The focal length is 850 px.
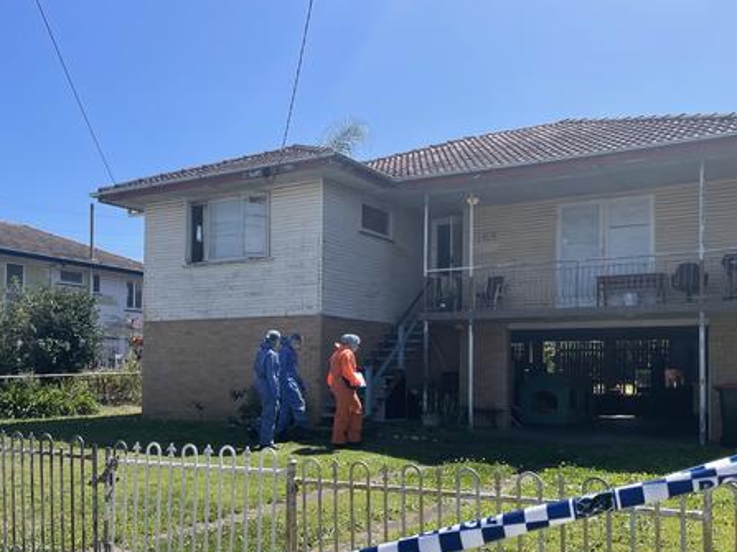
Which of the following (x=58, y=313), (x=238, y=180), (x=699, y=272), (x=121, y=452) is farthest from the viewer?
(x=58, y=313)

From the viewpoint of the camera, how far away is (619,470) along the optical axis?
34.7 ft

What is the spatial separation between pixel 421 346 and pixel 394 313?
905mm

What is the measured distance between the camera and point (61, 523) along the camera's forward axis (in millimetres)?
6146

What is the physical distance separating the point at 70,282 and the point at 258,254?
1941 centimetres

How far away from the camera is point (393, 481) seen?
28.7ft

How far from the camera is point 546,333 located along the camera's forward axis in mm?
19138

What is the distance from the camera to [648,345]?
2177cm

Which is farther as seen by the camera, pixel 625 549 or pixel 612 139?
pixel 612 139

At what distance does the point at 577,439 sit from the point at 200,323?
780cm

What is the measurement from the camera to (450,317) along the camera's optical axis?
51.3ft

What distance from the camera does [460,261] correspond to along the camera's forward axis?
61.6 feet

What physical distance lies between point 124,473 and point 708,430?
38.6 feet

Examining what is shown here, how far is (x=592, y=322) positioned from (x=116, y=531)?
1090 cm

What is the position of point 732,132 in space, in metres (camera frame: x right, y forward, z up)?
(5.38, 12.79, 2.12)

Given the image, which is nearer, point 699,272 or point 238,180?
point 699,272

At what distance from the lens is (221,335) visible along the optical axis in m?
17.1

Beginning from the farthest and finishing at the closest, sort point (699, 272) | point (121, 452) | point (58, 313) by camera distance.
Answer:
1. point (58, 313)
2. point (699, 272)
3. point (121, 452)

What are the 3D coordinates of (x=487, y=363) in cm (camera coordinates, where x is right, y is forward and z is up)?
(234, 1695, -173)

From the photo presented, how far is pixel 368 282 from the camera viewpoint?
17437 mm

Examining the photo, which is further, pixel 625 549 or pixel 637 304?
pixel 637 304

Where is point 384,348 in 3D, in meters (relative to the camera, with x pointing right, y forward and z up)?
(0.33, 17.51, -1.49)

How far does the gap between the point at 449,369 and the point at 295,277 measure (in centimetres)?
439
